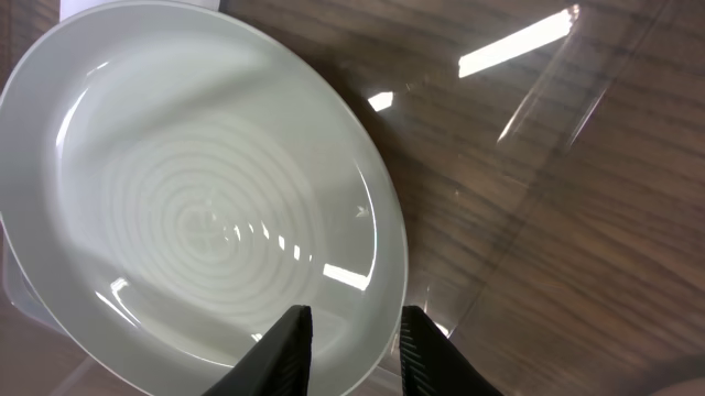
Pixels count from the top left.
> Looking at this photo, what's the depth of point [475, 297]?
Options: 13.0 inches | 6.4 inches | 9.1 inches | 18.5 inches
6.4 inches
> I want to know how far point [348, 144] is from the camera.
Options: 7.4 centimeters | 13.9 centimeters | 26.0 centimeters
13.9 centimeters
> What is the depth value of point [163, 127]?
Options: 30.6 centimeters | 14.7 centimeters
14.7 centimeters
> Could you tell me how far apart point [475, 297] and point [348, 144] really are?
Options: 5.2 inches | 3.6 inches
3.6 inches
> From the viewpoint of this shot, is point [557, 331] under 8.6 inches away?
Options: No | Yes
Yes
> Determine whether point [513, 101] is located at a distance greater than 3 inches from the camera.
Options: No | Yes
Yes
